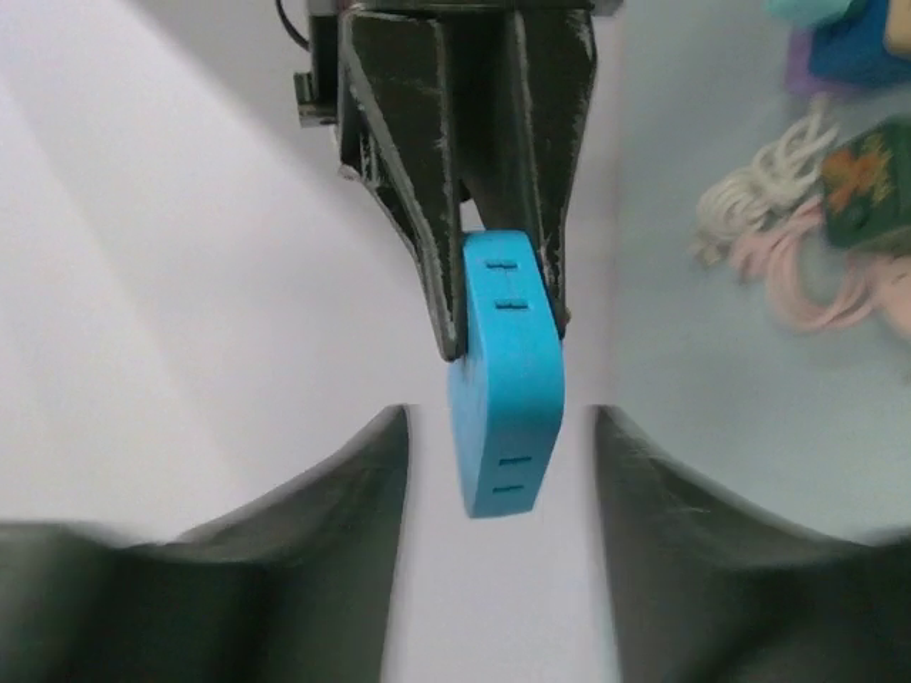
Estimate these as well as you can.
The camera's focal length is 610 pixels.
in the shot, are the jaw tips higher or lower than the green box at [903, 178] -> Lower.
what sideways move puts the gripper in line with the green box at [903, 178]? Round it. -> Right: 19 cm.
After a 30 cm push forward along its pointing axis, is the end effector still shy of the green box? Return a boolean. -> False
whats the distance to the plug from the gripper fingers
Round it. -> 3 cm.
